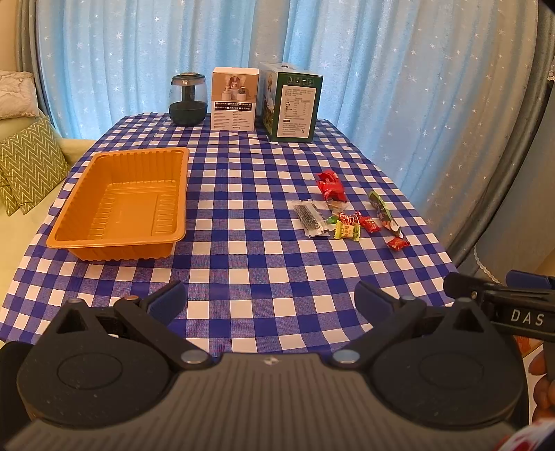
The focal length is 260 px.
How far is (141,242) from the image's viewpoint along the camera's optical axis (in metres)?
0.300

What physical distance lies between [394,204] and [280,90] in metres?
0.404

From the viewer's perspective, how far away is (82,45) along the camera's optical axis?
80.1 centimetres

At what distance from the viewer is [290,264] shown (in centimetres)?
38.7

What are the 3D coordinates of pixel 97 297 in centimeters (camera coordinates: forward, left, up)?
(29.0, 24.0, -10.9)

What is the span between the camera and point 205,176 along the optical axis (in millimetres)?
545

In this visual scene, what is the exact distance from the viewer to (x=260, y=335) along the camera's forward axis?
0.962ft

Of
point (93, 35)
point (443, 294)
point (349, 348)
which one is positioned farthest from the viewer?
point (93, 35)

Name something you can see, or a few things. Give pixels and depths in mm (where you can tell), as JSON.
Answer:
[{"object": "green box", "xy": [291, 102], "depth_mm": 647}, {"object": "lone red candy", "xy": [397, 244], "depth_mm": 420}, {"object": "empty orange tray", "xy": [120, 205], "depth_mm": 439}, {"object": "dark glass jar", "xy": [188, 101]}, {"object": "zigzag cushion", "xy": [30, 163]}, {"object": "green-yellow candy", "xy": [347, 231], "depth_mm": 438}]

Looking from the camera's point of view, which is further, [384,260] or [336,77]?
[336,77]

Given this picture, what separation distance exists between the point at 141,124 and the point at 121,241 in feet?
2.046

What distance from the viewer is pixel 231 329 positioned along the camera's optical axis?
296 mm

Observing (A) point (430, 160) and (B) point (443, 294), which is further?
(A) point (430, 160)

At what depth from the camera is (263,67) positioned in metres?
0.726

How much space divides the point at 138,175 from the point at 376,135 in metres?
0.931

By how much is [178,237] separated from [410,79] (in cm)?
100.8

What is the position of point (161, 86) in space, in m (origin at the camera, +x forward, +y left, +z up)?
(0.960, 0.480, 0.586)

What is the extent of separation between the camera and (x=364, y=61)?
839mm
